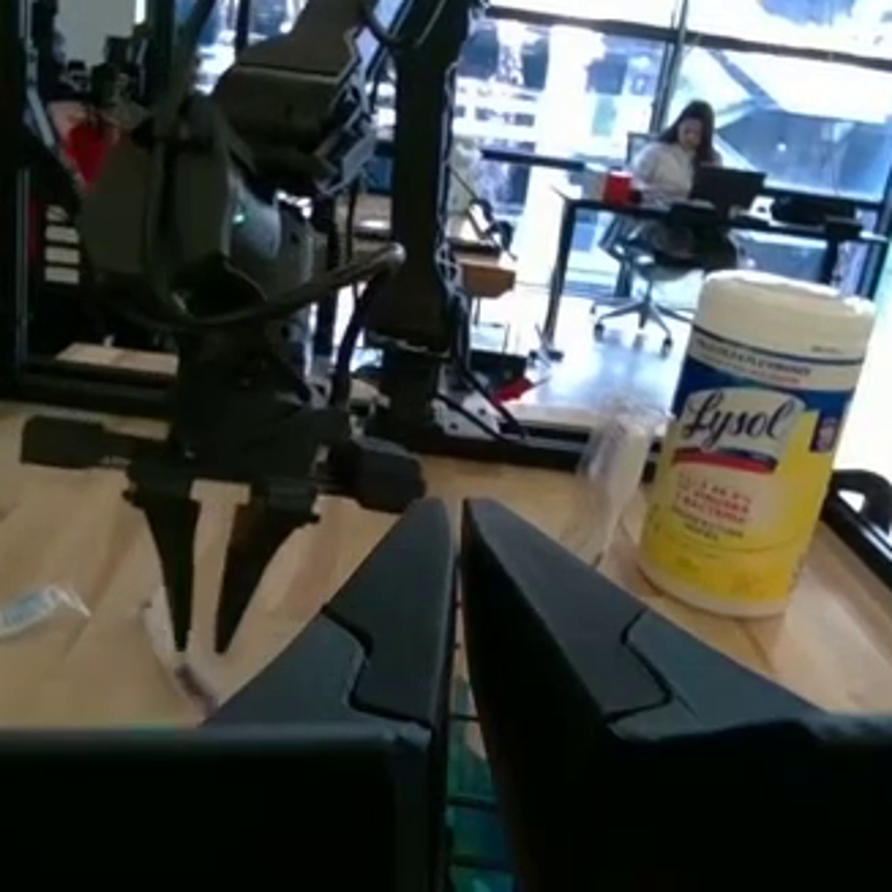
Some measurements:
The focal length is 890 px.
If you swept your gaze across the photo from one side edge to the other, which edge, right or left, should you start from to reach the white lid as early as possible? Right.
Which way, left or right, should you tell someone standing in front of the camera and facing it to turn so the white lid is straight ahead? Left.
